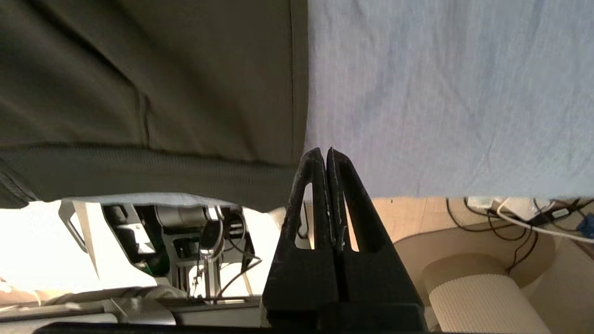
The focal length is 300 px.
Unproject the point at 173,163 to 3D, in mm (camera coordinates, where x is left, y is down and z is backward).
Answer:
(92, -4, -224)

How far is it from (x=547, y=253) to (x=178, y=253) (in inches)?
46.26

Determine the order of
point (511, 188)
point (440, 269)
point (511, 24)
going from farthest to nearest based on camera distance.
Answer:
point (440, 269) → point (511, 188) → point (511, 24)

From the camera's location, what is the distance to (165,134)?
0.689 feet

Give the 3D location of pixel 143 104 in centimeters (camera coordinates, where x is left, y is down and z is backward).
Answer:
(10.2, -4.3, -19.8)

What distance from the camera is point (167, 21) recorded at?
17.6cm

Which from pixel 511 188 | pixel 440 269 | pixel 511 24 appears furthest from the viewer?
pixel 440 269

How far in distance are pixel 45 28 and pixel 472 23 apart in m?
0.246

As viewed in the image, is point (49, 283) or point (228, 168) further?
point (49, 283)

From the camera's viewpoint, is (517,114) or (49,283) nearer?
(517,114)

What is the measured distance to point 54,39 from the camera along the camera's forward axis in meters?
0.176

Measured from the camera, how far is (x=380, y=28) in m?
0.174

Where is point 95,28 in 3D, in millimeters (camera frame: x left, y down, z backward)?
(117, -82, -174)

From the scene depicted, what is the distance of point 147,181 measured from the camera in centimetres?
24.4

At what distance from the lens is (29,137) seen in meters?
0.218

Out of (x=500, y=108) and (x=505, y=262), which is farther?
(x=505, y=262)

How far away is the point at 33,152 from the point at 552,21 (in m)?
0.358

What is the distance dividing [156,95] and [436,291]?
3.413ft

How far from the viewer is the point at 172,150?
0.217 m

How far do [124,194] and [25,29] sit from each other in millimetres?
135

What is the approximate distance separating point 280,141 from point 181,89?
0.072 m

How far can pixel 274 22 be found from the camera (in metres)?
0.171

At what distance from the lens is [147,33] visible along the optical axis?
179 millimetres
